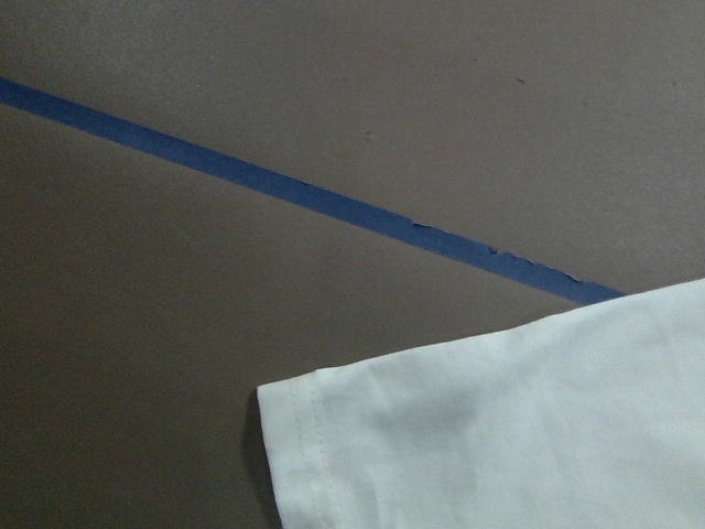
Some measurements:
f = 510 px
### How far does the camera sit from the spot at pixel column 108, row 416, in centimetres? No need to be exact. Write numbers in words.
eighteen centimetres

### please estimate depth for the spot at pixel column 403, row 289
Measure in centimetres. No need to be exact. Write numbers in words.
nineteen centimetres

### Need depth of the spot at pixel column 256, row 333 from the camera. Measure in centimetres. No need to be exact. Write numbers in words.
nineteen centimetres

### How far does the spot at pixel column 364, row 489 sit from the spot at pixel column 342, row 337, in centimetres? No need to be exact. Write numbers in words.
five centimetres

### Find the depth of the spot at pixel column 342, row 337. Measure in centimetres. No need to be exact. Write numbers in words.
nineteen centimetres

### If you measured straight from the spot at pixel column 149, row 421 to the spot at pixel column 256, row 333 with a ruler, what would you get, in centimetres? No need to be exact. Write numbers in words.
five centimetres

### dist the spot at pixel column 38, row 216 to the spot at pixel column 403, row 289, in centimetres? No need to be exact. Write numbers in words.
fourteen centimetres

